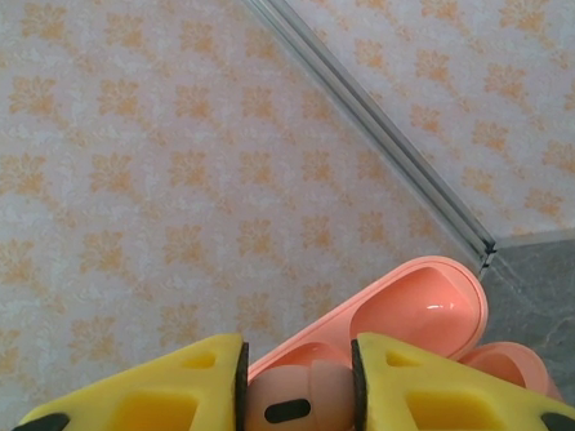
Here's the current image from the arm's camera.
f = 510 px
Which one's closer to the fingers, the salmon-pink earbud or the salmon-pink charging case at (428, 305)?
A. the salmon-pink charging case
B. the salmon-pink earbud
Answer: B.
